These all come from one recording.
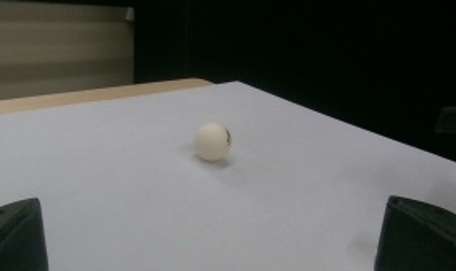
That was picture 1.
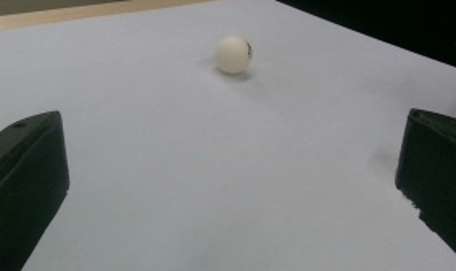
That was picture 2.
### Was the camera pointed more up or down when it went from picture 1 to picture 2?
Down

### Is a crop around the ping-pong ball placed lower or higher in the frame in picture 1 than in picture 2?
Lower

